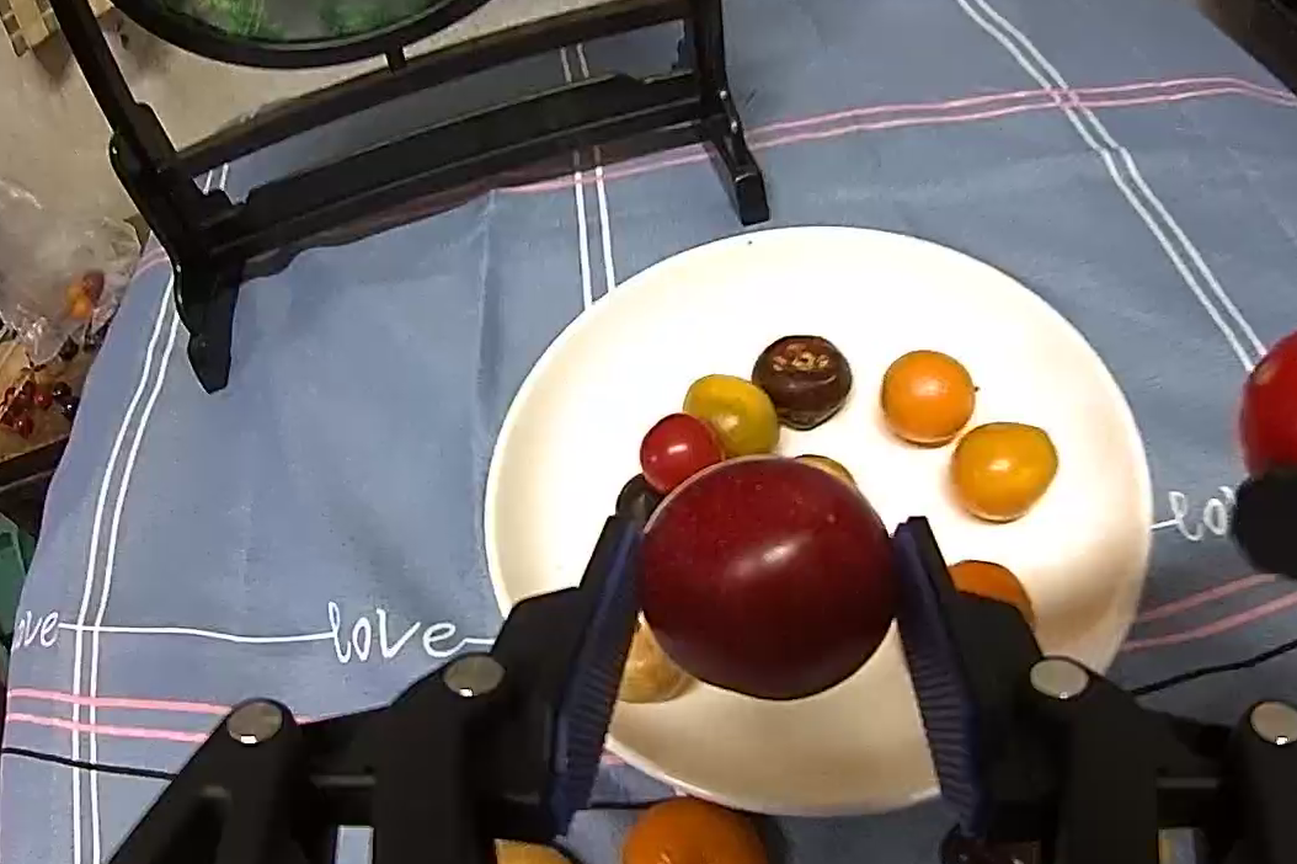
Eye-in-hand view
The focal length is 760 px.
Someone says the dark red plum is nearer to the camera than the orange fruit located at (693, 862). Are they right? yes
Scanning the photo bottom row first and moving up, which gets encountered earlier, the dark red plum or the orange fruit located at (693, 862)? the orange fruit
